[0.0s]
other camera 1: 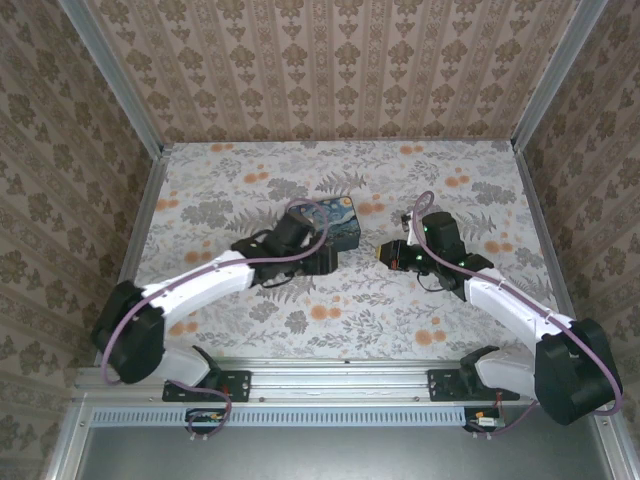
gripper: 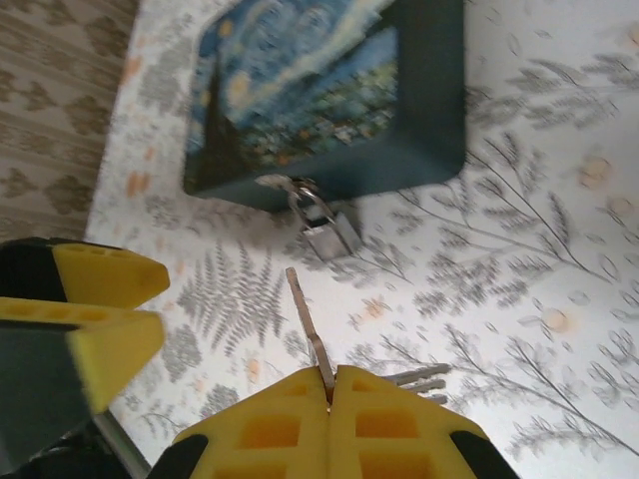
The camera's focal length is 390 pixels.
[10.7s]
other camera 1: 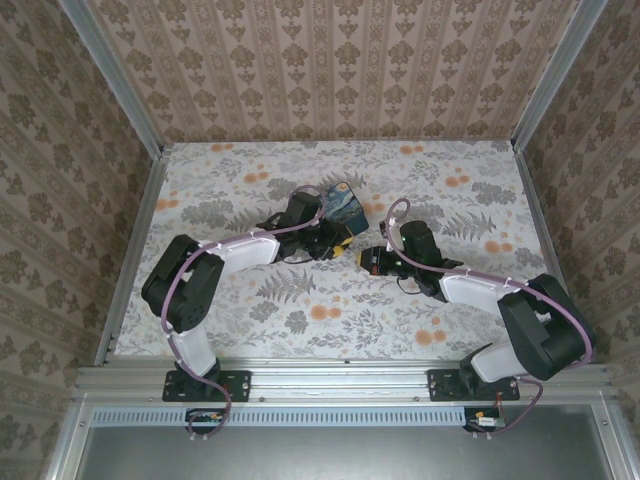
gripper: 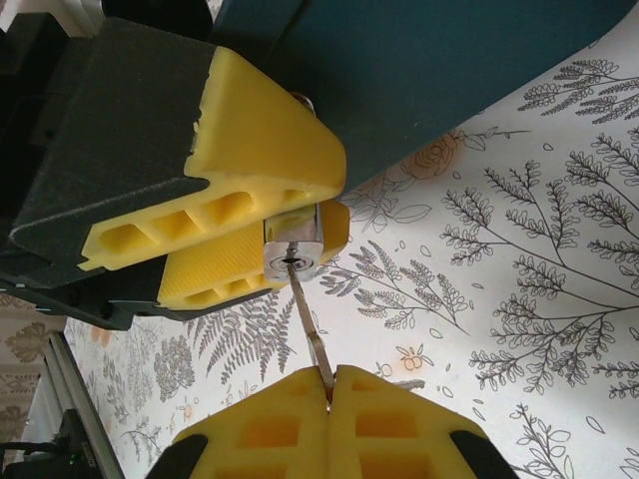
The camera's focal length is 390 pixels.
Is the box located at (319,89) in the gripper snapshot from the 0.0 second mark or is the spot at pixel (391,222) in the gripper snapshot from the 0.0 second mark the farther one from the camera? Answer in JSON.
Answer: {"value": "spot at pixel (391,222) in the gripper snapshot from the 0.0 second mark"}
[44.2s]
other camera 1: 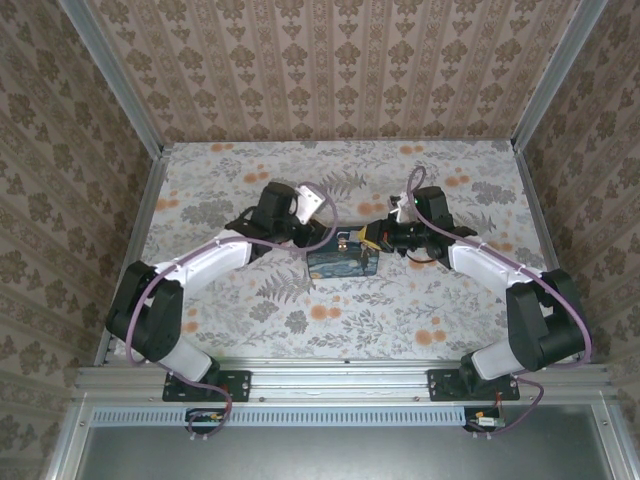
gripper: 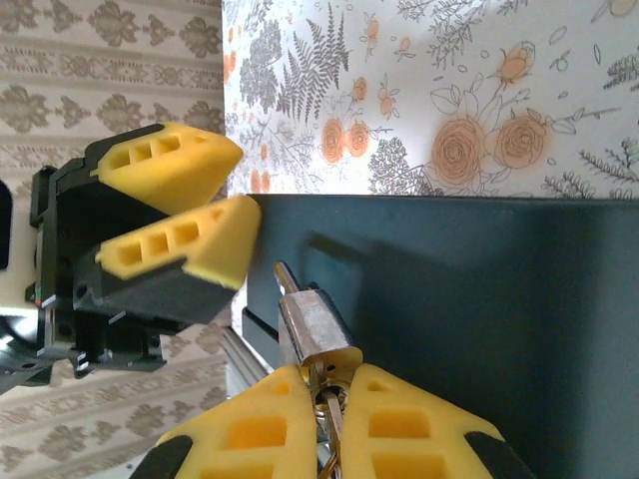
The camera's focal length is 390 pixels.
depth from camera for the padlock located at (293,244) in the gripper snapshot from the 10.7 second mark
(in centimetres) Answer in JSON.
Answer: {"value_cm": 10.1}
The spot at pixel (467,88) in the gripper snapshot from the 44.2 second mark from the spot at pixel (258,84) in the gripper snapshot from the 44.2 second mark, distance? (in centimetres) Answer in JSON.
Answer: {"value_cm": 35.0}
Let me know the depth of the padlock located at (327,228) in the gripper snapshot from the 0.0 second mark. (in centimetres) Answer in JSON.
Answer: {"value_cm": 23.3}
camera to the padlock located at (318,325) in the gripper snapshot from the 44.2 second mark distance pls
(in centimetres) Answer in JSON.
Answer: {"value_cm": 9.2}
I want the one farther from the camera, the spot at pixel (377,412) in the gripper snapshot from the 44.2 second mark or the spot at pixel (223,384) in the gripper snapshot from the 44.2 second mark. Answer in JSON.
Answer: {"value": "spot at pixel (223,384) in the gripper snapshot from the 44.2 second mark"}
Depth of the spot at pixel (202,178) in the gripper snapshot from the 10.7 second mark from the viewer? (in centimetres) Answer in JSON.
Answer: {"value_cm": 7.7}
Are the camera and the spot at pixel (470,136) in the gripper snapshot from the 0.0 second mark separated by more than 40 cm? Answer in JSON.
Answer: {"value": false}
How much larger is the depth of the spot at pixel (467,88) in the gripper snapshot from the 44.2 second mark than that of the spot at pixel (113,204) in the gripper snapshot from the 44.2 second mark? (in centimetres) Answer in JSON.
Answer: {"value_cm": 3.5}
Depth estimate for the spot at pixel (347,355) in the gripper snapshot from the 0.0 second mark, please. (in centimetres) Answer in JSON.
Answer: {"value_cm": 24.2}
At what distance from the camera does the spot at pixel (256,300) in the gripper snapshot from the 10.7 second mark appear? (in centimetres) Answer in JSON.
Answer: {"value_cm": 26.0}
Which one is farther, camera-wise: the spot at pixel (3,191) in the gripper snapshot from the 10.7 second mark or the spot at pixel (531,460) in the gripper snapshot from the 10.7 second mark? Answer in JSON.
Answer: {"value": "spot at pixel (531,460) in the gripper snapshot from the 10.7 second mark"}
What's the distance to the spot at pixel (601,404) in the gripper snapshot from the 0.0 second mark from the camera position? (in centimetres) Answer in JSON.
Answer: {"value_cm": 15.5}
